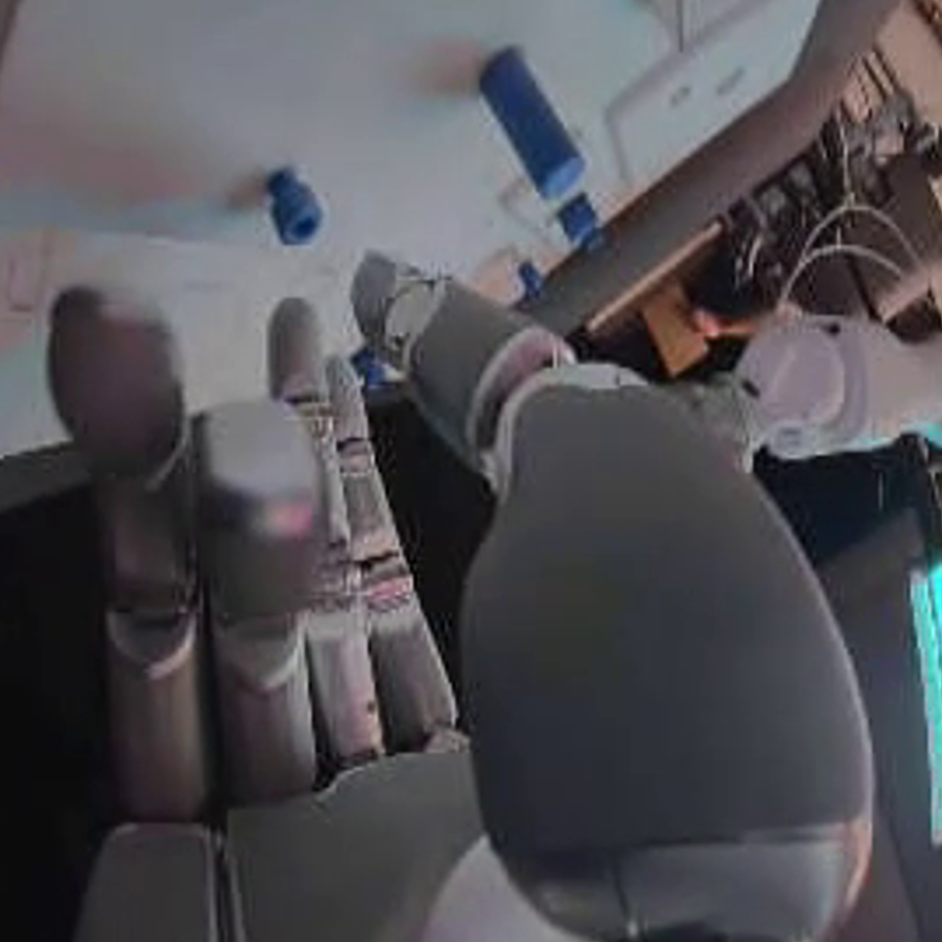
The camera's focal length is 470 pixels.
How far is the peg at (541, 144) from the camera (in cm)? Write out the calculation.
True size ≈ 4.5 cm
Opposite edges: (491, 58), (571, 194)
Size in pixels = √((571 - 491)² + (194 - 58)²) = 158 px
Distance from the camera = focal length · true size / size in pixels = 470 · 4.5 / 158 = 13.4 cm
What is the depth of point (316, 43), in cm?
9.6
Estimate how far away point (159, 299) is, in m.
0.136
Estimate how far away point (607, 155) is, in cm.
24.4
